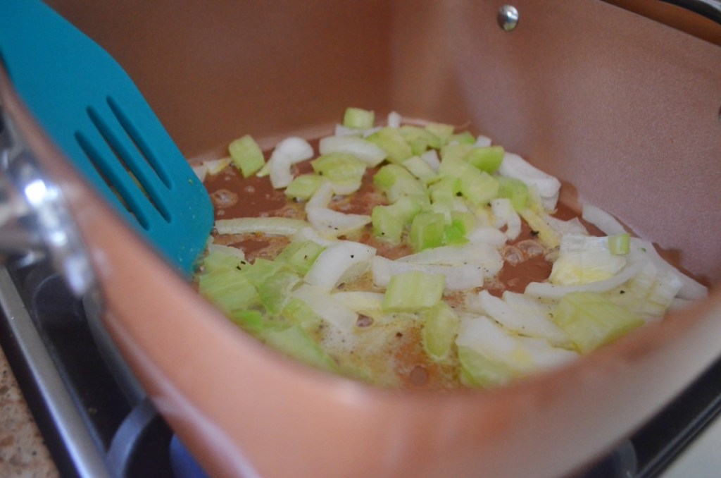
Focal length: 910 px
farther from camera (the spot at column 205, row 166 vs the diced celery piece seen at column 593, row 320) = spot at column 205, row 166
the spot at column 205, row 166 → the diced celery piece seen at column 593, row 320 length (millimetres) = 147
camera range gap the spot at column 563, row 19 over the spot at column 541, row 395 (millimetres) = 133
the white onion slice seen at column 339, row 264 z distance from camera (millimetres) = 276
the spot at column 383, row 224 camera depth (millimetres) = 297
